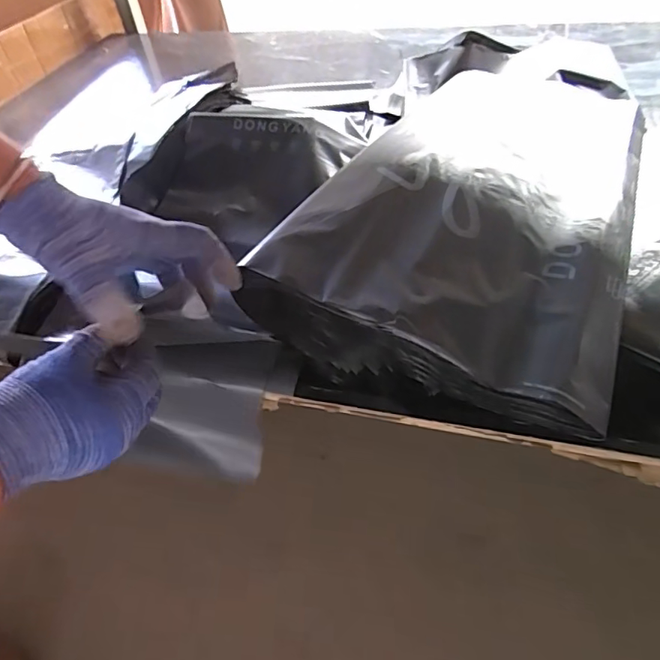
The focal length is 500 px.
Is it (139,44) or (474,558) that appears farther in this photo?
(139,44)

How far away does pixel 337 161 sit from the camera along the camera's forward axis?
0.638m

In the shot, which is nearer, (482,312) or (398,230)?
(482,312)

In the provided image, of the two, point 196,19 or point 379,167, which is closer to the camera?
point 379,167

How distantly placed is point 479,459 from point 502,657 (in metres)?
0.232

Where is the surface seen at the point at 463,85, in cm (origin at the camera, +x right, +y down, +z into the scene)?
(21.0, -38.4, 79.0)

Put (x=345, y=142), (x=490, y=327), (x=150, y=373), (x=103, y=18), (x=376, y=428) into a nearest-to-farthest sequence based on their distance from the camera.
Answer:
(x=150, y=373), (x=490, y=327), (x=345, y=142), (x=376, y=428), (x=103, y=18)

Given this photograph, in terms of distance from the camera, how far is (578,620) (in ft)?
1.943

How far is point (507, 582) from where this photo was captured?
0.635 meters

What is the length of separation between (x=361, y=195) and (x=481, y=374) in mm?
244

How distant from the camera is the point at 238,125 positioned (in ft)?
2.199

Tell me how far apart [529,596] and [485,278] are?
0.415 m

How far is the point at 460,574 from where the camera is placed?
654 mm

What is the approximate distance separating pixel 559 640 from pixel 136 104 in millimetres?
1282

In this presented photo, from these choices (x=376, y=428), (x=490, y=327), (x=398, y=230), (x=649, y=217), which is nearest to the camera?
(x=490, y=327)

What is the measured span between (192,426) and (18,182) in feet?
0.945

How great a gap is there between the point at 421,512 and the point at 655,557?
27.6cm

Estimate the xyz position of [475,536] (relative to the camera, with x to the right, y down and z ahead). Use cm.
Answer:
(19.5, 27.6, 66.9)

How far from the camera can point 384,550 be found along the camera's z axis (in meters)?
0.696

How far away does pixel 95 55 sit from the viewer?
3.885ft

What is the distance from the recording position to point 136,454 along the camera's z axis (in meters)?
0.519

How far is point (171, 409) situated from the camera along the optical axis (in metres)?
0.512

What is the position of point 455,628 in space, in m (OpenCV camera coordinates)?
(0.157, 0.372, 0.624)
